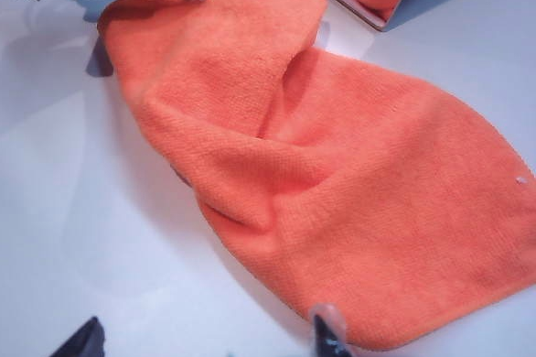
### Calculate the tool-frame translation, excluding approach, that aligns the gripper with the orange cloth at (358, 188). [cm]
6.2 to the right, 3.9 down

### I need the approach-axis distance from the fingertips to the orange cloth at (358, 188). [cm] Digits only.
11.0

